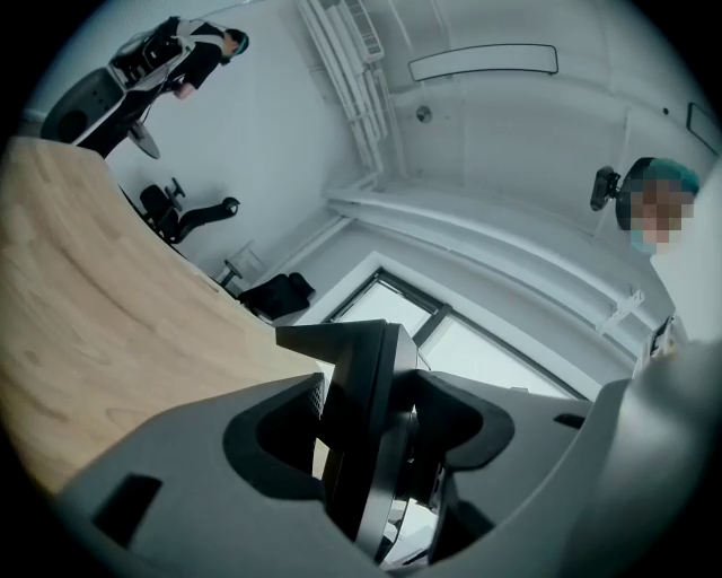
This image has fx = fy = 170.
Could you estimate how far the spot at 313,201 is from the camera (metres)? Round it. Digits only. 2.17
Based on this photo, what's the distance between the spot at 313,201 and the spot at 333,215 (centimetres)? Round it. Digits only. 39
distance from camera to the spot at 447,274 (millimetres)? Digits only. 1395
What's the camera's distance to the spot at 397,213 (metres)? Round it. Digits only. 1.59
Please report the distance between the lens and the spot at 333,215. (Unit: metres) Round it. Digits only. 2.48
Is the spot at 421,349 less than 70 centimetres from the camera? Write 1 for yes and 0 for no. 0
